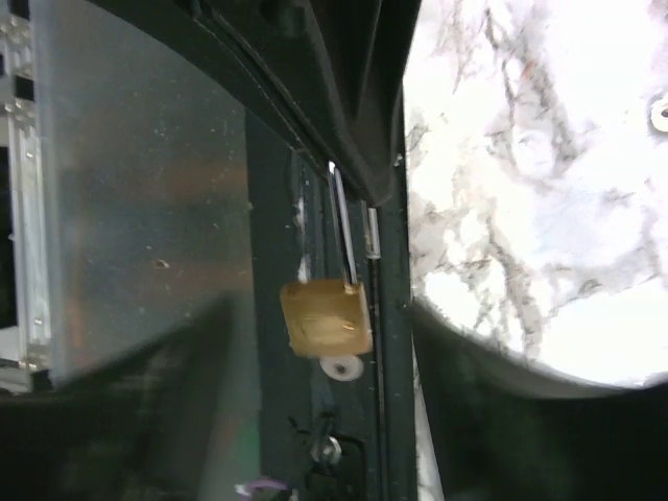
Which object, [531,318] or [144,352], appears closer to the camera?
[144,352]

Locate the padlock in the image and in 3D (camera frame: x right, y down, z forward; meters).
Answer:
(325, 319), at (-0.004, 0.024, 0.145)

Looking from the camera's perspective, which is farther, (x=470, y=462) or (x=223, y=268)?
(x=223, y=268)

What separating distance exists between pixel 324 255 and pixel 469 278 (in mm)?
127

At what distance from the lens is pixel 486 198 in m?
0.30

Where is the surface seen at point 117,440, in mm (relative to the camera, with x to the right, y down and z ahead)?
(-37, 32, 68)

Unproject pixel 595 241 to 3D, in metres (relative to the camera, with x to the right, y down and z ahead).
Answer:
(0.171, -0.007, 0.268)

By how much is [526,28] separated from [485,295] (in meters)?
0.19

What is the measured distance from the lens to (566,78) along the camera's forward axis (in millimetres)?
273

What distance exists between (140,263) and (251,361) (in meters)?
0.19

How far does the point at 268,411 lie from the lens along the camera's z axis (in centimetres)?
40.0

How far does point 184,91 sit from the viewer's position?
441 millimetres

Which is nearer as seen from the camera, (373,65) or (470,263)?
(373,65)

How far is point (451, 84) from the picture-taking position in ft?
1.01

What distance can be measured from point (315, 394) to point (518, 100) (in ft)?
0.96

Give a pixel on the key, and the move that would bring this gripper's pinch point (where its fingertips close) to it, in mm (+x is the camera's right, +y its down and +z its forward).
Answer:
(342, 224), offset (8, -29, -14)

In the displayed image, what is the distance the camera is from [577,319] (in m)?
0.28

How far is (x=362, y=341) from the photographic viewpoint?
146mm

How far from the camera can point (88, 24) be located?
1.713ft
